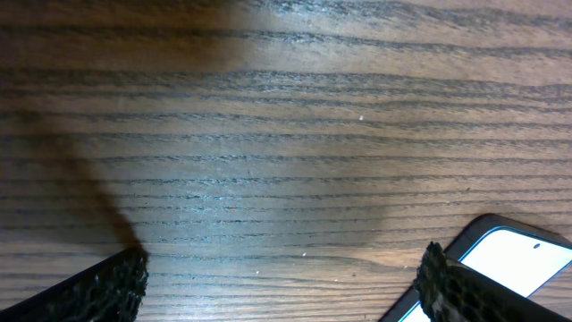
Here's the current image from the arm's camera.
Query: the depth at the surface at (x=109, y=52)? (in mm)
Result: ~63mm.
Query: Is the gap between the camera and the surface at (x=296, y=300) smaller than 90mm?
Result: Nope.
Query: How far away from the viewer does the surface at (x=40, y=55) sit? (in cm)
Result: ~6.1cm.
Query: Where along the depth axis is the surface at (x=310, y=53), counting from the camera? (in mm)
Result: ~73mm.
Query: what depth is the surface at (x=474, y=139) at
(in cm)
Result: ~10.2cm.
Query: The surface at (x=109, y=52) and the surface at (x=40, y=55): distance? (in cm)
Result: ~1.3cm.
